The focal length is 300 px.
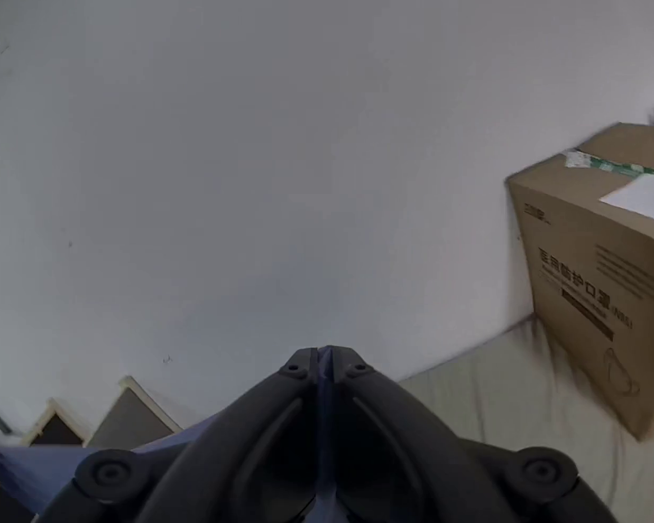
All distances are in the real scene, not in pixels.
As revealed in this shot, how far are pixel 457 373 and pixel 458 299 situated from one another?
24.9 cm

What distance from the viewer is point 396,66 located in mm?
603

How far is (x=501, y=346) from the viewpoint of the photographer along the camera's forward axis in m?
0.859

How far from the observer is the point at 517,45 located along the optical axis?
552mm

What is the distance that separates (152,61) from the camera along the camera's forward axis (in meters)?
0.587

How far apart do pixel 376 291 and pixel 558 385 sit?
1.959ft

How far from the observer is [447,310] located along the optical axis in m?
0.868

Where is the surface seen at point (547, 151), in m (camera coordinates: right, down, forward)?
(0.637, -0.296, 0.669)

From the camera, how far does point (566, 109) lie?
0.612 m

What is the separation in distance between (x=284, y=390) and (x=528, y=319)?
107.1cm

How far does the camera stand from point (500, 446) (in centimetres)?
59.2

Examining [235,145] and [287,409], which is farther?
[235,145]

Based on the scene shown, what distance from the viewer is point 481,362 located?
852 mm

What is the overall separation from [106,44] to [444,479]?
106.5cm

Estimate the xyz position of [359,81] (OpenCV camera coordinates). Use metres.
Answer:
(0.080, -0.424, 0.621)

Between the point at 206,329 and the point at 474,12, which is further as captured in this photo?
the point at 206,329

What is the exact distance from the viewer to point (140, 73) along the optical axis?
60.0 cm

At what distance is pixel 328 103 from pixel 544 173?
598 millimetres

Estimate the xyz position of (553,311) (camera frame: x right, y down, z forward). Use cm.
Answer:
(67.8, 16.8, 73.4)

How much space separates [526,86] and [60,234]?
1.553 meters

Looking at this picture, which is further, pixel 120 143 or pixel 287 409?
pixel 120 143
